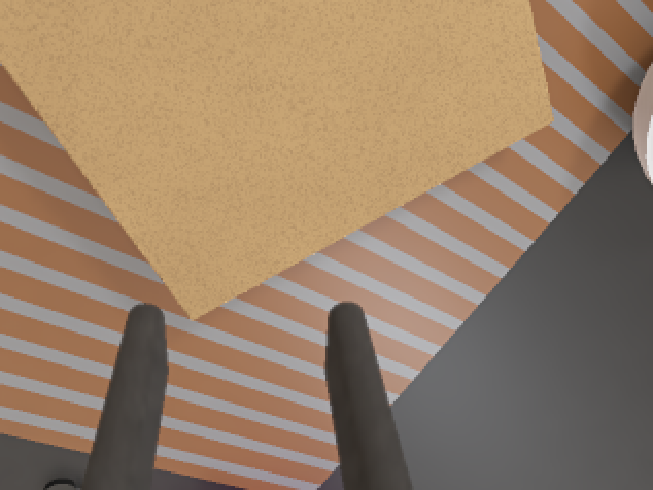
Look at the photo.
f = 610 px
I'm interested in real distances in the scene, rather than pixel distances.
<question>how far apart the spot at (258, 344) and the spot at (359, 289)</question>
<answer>6.4 cm.</answer>
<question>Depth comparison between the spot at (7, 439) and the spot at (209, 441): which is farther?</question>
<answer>The spot at (209, 441).</answer>
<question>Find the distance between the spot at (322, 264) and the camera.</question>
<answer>33.4 cm.</answer>
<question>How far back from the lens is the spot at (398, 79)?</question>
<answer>25.9 cm.</answer>
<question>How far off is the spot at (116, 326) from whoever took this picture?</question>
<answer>30.9 cm.</answer>
